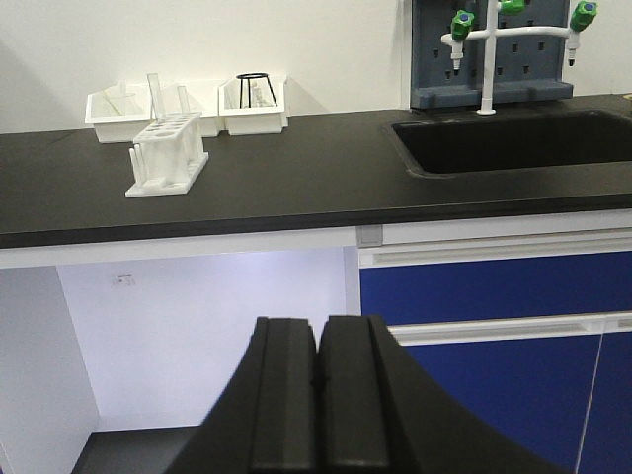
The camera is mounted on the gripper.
- How far are the point at x=495, y=306 and the point at x=275, y=42 from each other in cm? No need to be exact. Don't use digits.
- ninety-one centimetres
- Assess if the point at x=79, y=105 is at a larger distance from the camera than the point at x=531, y=414. Write 1 for yes and 0 for no.
- 1
- When you look at this photo, can you tell me which of the two, the point at x=30, y=300 or the point at x=111, y=455, is positioned farther away from the camera that took it?
- the point at x=111, y=455
